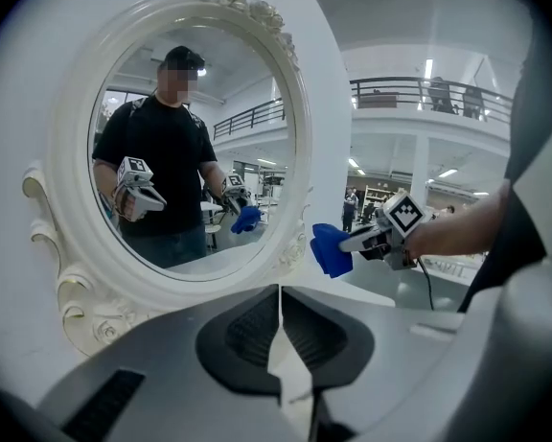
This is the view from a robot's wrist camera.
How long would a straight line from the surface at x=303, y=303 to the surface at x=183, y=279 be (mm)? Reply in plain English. Roughly 265 millimetres.
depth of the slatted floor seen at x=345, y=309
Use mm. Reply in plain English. I can't spot any slatted floor.
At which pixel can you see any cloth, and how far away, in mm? x=332, y=251, 331 millimetres
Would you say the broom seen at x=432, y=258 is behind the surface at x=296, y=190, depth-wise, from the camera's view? I don't see a broom.
